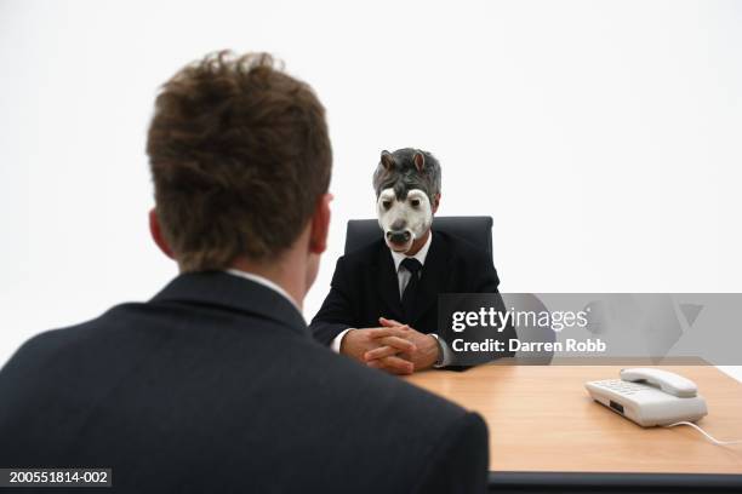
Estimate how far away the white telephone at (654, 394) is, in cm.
120.0
